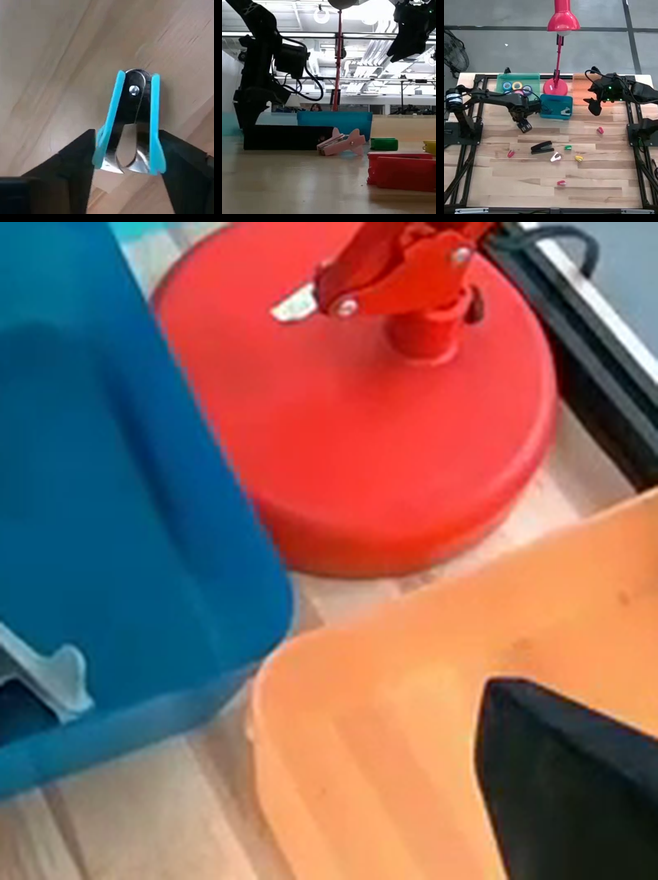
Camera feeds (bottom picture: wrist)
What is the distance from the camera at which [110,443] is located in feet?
1.207

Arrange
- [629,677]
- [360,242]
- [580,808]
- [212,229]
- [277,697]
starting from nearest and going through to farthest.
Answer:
[580,808] < [277,697] < [360,242] < [629,677] < [212,229]

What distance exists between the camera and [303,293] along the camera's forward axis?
1.255ft

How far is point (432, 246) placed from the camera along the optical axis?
1.060ft

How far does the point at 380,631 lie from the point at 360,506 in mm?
57

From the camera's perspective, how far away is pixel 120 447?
1.206 ft

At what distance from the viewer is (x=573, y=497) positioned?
1.273ft

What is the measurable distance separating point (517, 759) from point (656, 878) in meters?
0.021

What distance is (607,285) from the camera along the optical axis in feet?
5.286

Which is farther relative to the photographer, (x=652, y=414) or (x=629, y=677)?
(x=652, y=414)

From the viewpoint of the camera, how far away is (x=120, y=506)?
0.358 metres

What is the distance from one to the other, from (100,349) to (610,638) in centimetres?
19.8

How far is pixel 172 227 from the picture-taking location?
42.1cm

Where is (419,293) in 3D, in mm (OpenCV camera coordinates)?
(27, -82, 348)

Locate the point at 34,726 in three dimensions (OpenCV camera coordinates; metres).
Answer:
(-0.088, 0.053, 0.308)

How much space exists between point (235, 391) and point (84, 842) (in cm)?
15.4

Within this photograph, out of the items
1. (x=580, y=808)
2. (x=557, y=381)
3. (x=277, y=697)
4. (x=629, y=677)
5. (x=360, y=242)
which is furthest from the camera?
(x=557, y=381)

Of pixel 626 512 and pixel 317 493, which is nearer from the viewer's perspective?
pixel 626 512

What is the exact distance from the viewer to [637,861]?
0.278 feet

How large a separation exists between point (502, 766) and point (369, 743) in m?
0.232

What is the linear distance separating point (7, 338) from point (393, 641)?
18.3cm

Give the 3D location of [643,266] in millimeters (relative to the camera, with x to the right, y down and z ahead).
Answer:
(446, -415, 1647)

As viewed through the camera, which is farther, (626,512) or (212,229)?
(212,229)
